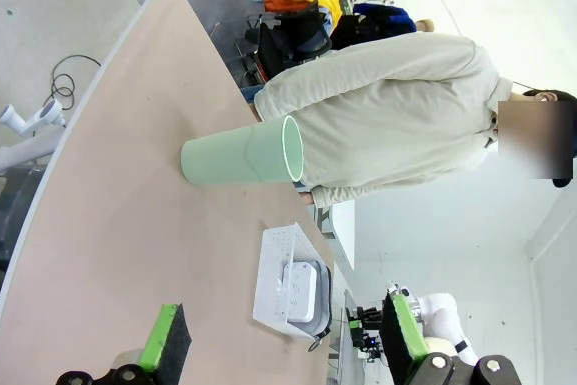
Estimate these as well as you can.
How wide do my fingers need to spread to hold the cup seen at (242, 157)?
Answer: About 7.2 cm.
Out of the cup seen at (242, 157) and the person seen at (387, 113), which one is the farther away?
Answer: The person is more distant.
